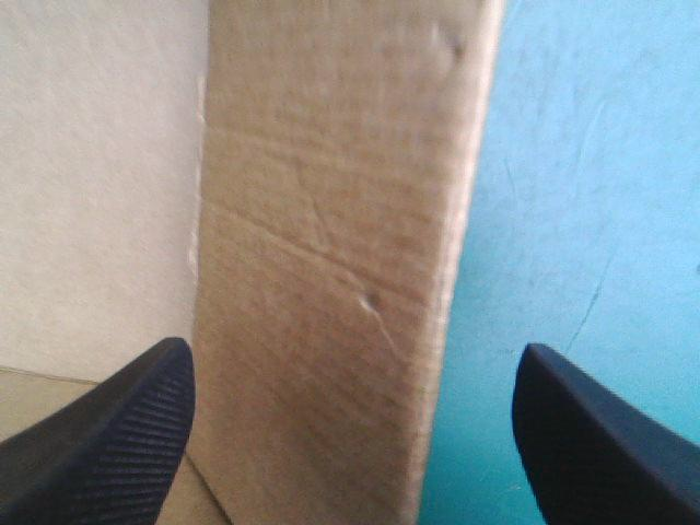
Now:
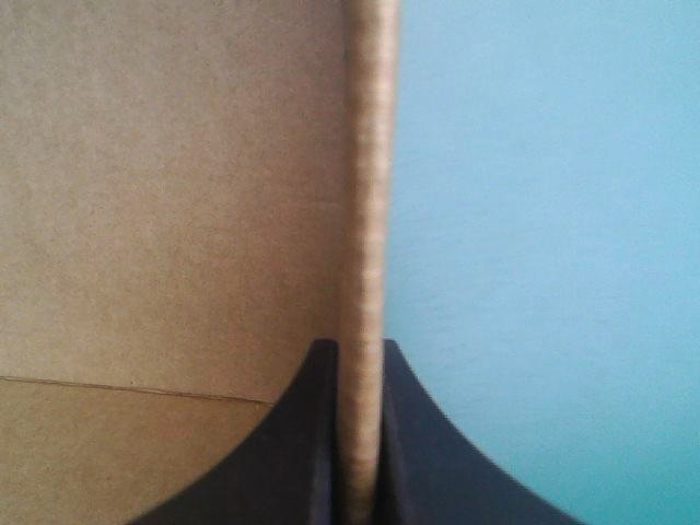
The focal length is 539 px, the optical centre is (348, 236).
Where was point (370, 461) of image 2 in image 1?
moved
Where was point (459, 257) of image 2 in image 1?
out of view
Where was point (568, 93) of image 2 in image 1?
out of view
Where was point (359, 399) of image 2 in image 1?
moved
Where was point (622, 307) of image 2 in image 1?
out of view
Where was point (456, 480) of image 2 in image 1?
on the gripper
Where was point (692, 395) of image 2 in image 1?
out of view
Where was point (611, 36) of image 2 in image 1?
out of view
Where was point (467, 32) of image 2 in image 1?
out of view
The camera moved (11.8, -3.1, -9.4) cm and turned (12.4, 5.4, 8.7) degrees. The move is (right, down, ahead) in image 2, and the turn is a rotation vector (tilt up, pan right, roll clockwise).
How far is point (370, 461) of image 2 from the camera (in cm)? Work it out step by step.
In image 1: it moved, so can't triangulate
Estimated depth ≈ 8.4 cm
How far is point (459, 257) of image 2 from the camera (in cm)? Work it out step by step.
In image 1: out of view, so can't triangulate
Estimated depth ≈ 30.4 cm
